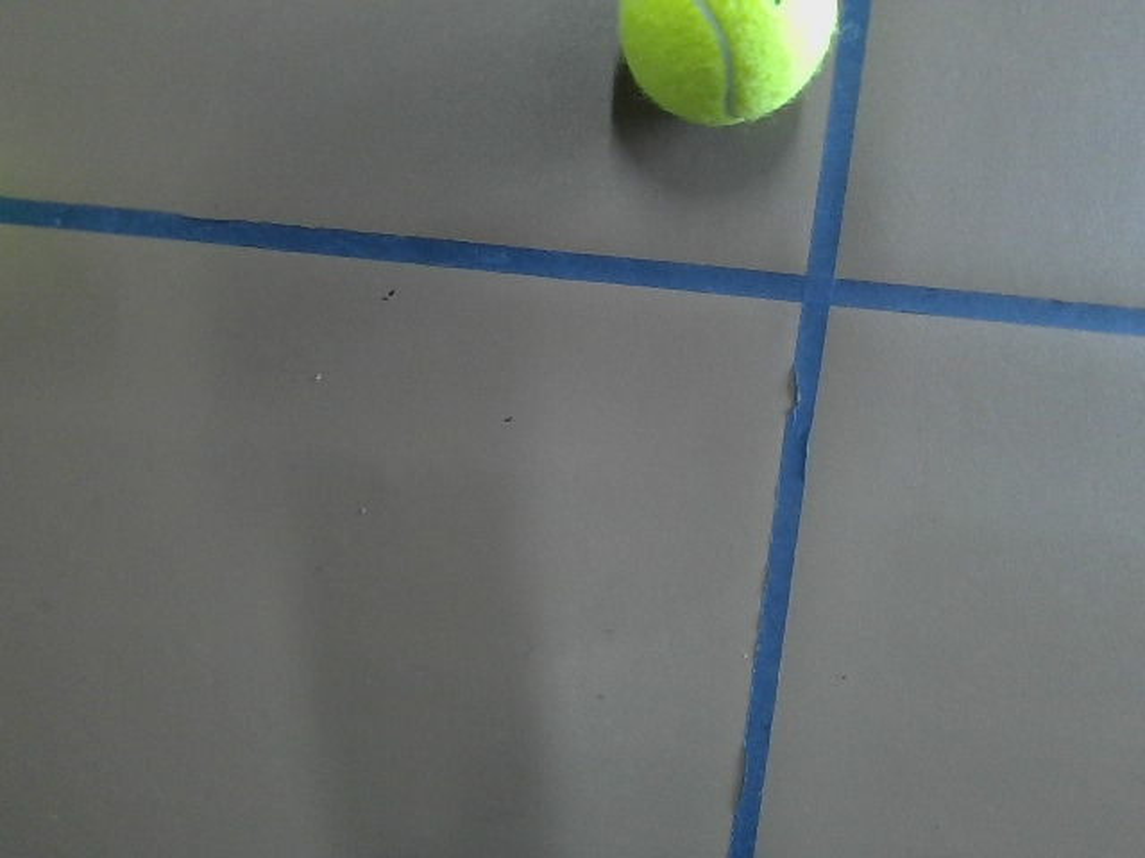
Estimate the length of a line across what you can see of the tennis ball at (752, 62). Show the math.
Actual span: about 6.1 cm
Edges: (627, 62), (822, 62)
Span in pixels = 822 - 627 = 195 px
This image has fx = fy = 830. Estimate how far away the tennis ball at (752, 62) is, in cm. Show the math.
Distance = focal length * actual span / span in pixels = 830 * 6.1 / 195 = 26.0 cm
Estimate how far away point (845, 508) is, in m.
0.316
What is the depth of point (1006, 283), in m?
0.304
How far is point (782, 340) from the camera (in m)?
0.310
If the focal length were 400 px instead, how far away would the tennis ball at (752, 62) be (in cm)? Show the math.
Distance = focal length * actual span / span in pixels = 400 * 6.1 / 195 = 12.5 cm
